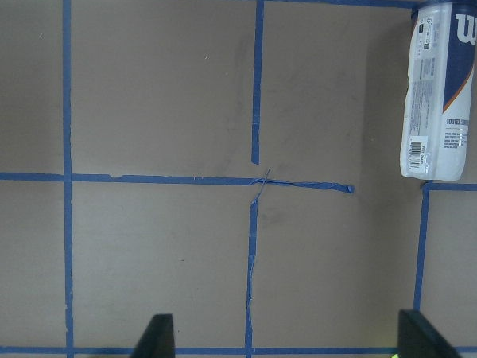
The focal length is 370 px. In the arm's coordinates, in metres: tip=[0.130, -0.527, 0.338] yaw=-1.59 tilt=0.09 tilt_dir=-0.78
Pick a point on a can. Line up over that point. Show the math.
Can: pixel (446, 19)
Where the gripper would land: (251, 221)
Gap right in the picture ≈ 0.224 m
Gap up in the picture ≈ 0.233 m
Picture right, in the arm's axes = (cos(yaw), sin(yaw)) = (cos(-1.59), sin(-1.59)) = (-0.019, -1.000)
Picture up, in the arm's axes = (-sin(yaw), cos(yaw)) = (1.000, -0.019)
Move = gap right * picture right + gap up * picture up = 0.224 * (-0.019, -1.000) + 0.233 * (1.000, -0.019) = (0.229, -0.228) m
Target = tip + move = (0.130, -0.527) + (0.229, -0.228) = (0.359, -0.755) m
Distance to move = sqrt(0.229^2 + (-0.228)^2) = 0.323 m
Lined up before the move (within 0.02 m)? 0.323 >= 0.02, so no
